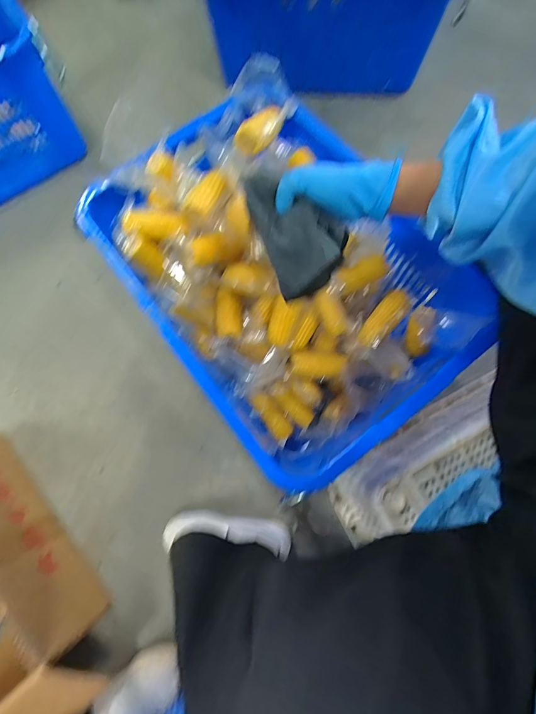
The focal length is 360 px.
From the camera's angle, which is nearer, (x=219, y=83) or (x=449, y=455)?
(x=449, y=455)

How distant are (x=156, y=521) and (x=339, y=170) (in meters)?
0.723

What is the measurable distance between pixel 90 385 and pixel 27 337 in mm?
239

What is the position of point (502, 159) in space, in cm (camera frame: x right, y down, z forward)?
(20.8, -17.5, 31.5)

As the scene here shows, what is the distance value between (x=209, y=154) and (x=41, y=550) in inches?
30.54

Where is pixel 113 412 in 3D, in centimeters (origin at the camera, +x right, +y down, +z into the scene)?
(-34.0, 12.3, 78.2)

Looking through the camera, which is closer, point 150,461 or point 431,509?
point 431,509

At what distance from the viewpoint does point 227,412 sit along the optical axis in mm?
501

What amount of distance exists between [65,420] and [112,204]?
0.479 m

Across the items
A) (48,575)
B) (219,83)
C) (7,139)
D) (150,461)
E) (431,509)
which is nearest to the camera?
(431,509)

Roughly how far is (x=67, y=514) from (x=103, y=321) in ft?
1.433

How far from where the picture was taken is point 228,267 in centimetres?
64.0

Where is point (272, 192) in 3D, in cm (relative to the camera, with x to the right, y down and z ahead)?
(0.5, -19.7, 42.6)

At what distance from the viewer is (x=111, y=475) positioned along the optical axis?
756 millimetres

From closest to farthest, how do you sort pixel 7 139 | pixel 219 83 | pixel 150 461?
1. pixel 150 461
2. pixel 7 139
3. pixel 219 83

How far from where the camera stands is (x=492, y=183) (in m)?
0.328

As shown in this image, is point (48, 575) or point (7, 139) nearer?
point (48, 575)

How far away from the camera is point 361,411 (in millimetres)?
652

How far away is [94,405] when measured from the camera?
792 millimetres

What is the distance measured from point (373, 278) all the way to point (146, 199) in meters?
0.432

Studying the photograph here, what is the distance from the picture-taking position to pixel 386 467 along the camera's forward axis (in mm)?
560

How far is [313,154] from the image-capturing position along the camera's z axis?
2.100 ft

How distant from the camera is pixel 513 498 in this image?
41.3 centimetres
